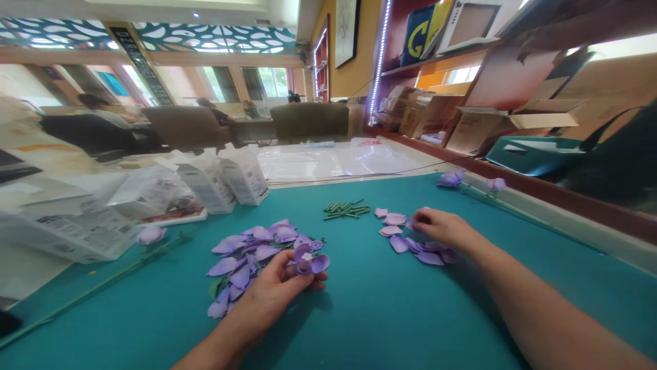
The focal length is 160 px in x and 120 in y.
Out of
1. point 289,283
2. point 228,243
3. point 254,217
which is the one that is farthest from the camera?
point 254,217

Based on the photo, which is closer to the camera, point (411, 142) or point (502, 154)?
point (502, 154)

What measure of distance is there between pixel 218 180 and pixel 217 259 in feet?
0.798

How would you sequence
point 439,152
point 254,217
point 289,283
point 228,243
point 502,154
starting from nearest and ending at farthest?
point 289,283
point 228,243
point 254,217
point 502,154
point 439,152

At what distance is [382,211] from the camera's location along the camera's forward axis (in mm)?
444

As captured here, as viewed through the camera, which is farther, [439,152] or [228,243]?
[439,152]

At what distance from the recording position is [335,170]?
0.754 metres

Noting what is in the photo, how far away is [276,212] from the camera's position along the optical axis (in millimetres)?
462

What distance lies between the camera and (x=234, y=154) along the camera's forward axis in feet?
1.428

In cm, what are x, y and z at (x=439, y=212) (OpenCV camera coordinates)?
(20.9, 6.7, 30.2)

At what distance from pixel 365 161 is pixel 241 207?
0.617m

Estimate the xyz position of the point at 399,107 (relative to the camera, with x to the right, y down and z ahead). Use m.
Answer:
(0.455, -0.662, 1.026)

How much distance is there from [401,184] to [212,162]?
0.596m

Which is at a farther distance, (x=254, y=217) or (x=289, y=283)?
(x=254, y=217)

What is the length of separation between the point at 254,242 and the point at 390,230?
1.006 feet

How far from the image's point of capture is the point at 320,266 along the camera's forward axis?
22.7cm

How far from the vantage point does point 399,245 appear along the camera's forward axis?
0.340m

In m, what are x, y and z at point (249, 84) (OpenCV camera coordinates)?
(-2.877, -4.979, 5.948)

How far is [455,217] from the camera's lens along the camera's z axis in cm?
27.8

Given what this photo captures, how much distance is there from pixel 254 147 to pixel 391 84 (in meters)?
1.260

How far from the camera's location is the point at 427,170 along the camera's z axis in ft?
2.374

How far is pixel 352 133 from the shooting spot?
178.9 cm

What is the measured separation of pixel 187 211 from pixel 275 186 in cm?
27.0
